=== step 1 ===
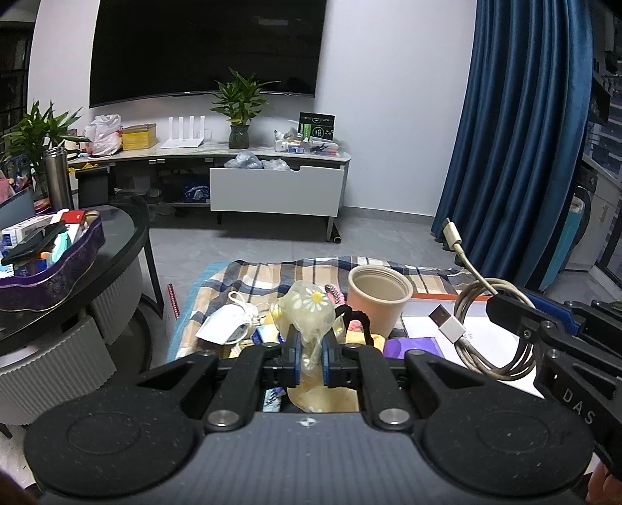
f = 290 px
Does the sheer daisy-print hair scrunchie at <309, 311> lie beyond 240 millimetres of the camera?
No.
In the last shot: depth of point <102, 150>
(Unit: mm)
The camera is 1104 millimetres from point <102, 150>.
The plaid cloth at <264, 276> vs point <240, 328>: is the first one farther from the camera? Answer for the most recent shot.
Yes.
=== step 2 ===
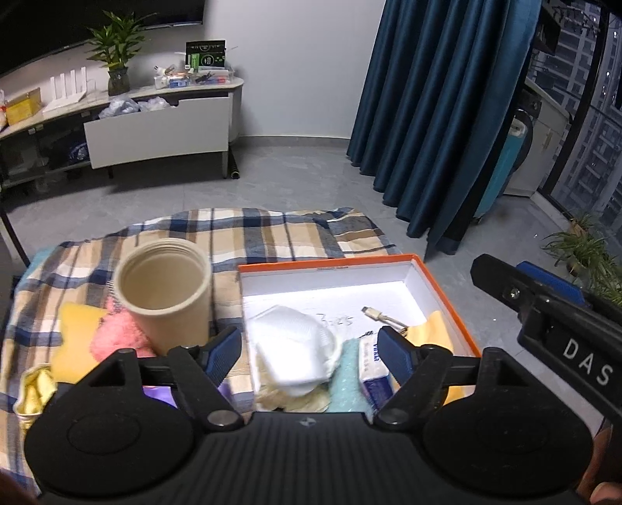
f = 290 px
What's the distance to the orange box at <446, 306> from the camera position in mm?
301 millimetres, roughly.
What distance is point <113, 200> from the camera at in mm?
Looks like 1012 millimetres.
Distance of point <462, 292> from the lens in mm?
946 millimetres.
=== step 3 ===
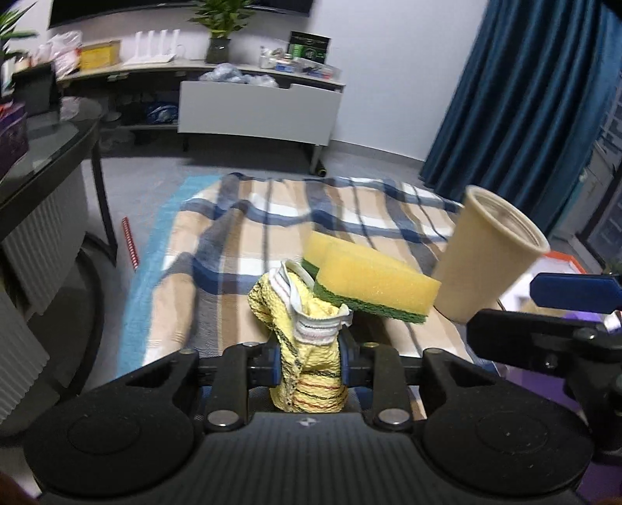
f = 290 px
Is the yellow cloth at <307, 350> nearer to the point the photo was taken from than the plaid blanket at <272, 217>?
Yes.
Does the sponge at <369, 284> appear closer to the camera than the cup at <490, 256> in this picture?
Yes.
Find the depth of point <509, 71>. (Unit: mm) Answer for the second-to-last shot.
It's 546 millimetres away.
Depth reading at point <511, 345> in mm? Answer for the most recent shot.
It's 84 millimetres away.
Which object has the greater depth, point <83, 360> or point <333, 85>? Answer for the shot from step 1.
Probably point <333, 85>.
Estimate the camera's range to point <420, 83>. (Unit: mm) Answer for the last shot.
About 1281 millimetres.
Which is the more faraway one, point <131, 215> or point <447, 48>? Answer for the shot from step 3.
I think point <447, 48>.
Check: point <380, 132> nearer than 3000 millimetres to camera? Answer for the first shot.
Yes.
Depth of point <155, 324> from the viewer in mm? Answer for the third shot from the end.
I'd estimate 845 millimetres.
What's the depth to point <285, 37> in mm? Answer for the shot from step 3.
Depth: 1033 millimetres.
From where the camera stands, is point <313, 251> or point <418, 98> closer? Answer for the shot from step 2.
Closer: point <313, 251>
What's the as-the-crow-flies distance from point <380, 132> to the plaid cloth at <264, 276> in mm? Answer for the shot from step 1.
About 1349 millimetres.
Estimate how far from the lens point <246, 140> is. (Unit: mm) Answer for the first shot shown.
Looks like 1290 millimetres.
